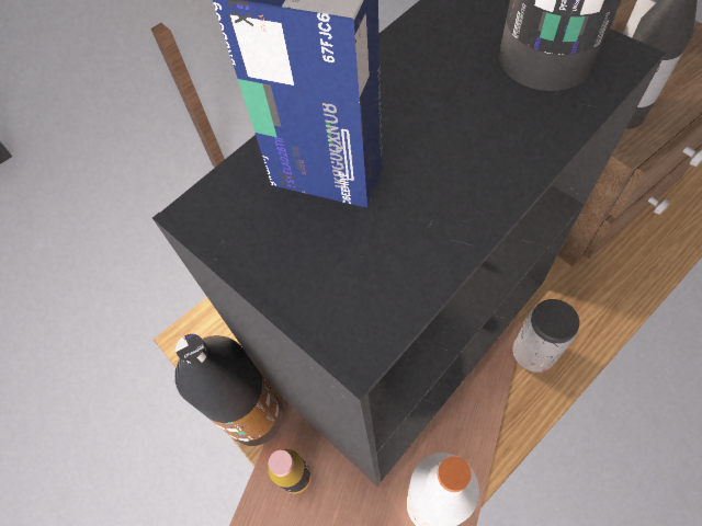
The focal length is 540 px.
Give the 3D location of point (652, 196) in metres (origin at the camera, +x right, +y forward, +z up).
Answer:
(0.504, 0.903, 0.111)

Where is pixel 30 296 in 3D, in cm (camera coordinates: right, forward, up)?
(-118.3, 198.8, -12.3)

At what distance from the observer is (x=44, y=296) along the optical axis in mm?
1984

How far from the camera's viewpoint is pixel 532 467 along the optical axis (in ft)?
5.208

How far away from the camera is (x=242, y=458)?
1.656 meters

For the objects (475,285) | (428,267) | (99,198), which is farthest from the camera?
(99,198)

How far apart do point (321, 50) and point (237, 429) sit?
54.7cm

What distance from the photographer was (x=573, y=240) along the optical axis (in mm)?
886

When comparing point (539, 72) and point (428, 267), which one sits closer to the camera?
point (428, 267)

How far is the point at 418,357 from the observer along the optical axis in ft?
2.029

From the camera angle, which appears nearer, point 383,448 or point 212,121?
point 383,448

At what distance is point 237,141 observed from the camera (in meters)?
2.289

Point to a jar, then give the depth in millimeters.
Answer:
[545,334], 732 millimeters

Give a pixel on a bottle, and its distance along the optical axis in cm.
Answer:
(227, 388), 61.2 cm

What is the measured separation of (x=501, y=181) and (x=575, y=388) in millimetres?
516

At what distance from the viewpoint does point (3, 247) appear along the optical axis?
6.907 feet

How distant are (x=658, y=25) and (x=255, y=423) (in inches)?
27.19

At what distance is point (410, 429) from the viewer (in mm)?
808

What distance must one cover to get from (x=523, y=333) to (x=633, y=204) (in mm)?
276
